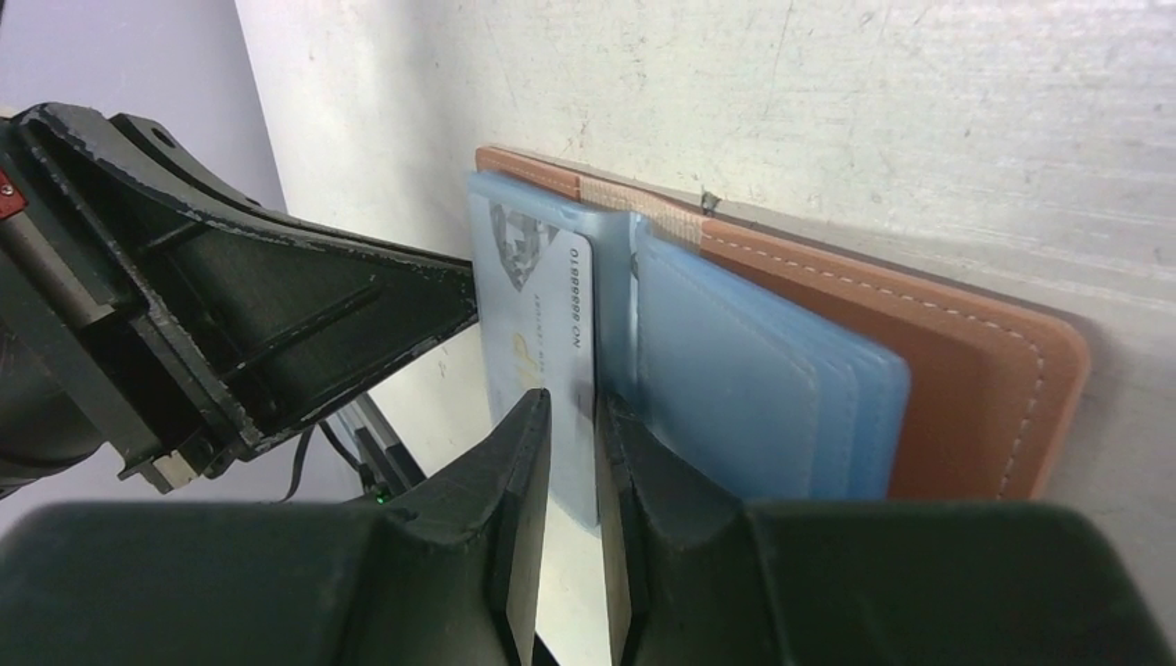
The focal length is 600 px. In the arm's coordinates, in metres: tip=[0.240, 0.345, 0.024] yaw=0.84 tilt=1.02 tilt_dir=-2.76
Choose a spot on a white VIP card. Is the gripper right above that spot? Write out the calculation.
White VIP card: pixel (533, 257)
Where the gripper would land: (579, 402)
Offset right in the image ≈ -0.019 m
Offset up in the image ≈ 0.032 m
Image right, in the arm's axes = (cos(yaw), sin(yaw)) = (cos(0.84), sin(0.84)) = (0.667, 0.745)
Image up, in the arm's axes = (-sin(yaw), cos(yaw)) = (-0.745, 0.667)
Move = offset right × image right + offset up × image up = -0.019 × (0.667, 0.745) + 0.032 × (-0.745, 0.667) = (-0.037, 0.007) m
Target = tip + move = (0.240, 0.345) + (-0.037, 0.007) = (0.203, 0.352) m
Distance to move = √((-0.037)² + 0.007²) = 0.038 m
Lined up (within 0.02 m)? 0.038 ≥ 0.02, so no
